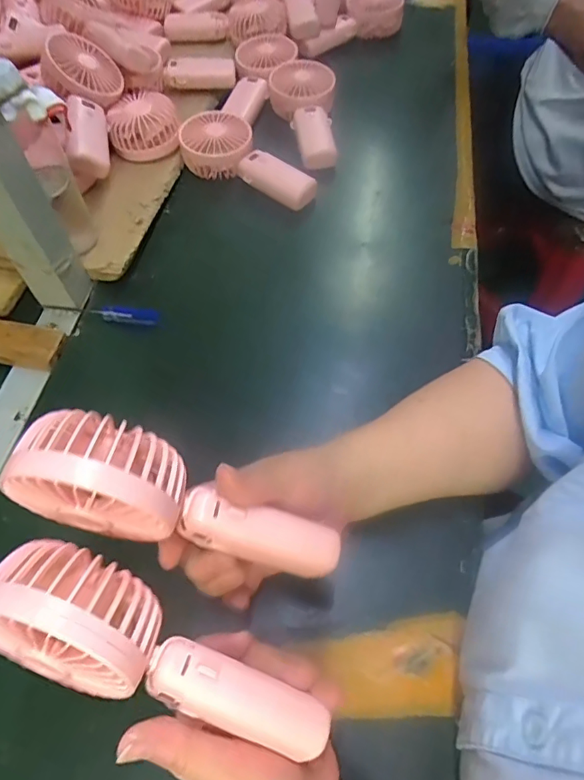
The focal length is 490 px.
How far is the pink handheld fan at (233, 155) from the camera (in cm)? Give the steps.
Opposite edges: (179, 132), (316, 181)
True size: about 17.5 cm
Size in the image = sqrt((316 - 179)^2 + (181 - 132)^2) = 145 px
Distance = focal length * true size / size in the image = 490 * 17.5 / 145 = 59.1 cm
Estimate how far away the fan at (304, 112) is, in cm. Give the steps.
Opposite edges: (304, 59), (307, 170)
True size: about 14.4 cm
Size in the image = sqrt((307 - 304)^2 + (170 - 59)^2) = 111 px
Distance = focal length * true size / size in the image = 490 * 14.4 / 111 = 63.6 cm
